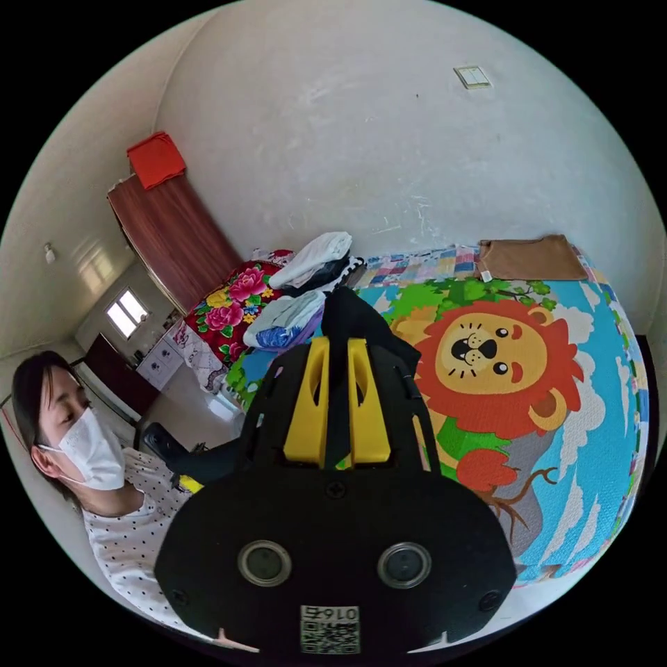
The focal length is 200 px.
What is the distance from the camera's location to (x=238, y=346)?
105.1 centimetres

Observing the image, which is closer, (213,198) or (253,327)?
(253,327)

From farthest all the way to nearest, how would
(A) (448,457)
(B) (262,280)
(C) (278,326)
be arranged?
(B) (262,280), (C) (278,326), (A) (448,457)

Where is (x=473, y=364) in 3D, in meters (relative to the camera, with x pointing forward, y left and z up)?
(0.394, -0.328, -0.060)

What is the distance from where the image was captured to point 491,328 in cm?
42.8

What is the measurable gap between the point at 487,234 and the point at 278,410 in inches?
43.54

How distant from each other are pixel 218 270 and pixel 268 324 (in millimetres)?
1390

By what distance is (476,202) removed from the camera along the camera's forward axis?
2.000ft

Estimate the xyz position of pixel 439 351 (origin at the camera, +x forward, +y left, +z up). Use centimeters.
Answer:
(47.7, -27.8, -3.4)

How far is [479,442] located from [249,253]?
2.164m

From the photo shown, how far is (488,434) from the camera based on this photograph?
27.2 cm

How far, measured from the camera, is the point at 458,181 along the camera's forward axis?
1.930 ft

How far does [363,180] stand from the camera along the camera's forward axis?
0.819 m

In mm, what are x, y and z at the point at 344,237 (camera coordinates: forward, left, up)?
(989, -53, 556)

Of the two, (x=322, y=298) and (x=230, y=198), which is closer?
(x=322, y=298)

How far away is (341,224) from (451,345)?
3.298 feet

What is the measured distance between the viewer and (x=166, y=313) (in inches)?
178.22

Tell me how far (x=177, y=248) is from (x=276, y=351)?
1.579m

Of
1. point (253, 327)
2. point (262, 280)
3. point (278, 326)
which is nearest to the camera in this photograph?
point (278, 326)

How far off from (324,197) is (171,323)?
19.893 ft

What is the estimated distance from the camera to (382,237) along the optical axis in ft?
3.411

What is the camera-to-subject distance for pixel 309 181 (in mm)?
948

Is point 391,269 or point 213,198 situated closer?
point 391,269
